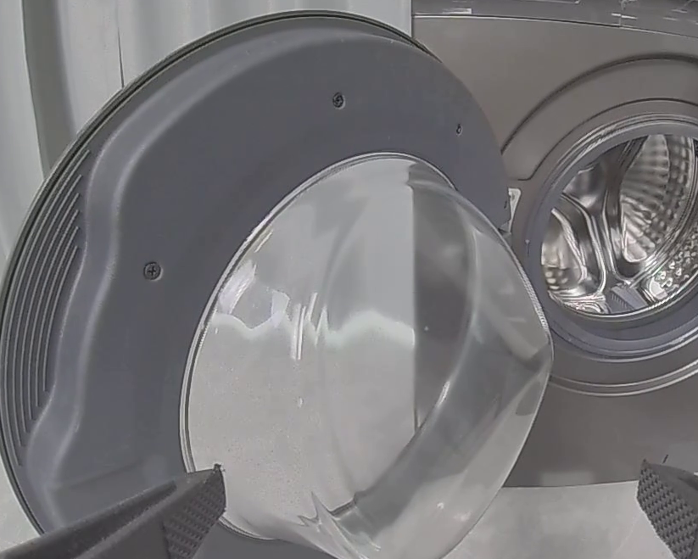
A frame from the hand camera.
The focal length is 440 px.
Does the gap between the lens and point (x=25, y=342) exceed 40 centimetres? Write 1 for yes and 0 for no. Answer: 0
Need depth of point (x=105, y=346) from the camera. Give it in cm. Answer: about 17.8 centimetres
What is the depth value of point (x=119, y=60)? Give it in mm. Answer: about 918 millimetres
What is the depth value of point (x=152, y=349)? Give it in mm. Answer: about 195 millimetres
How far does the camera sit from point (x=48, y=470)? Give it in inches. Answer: about 6.8 inches
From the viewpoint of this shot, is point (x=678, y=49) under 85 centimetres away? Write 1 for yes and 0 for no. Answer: 1
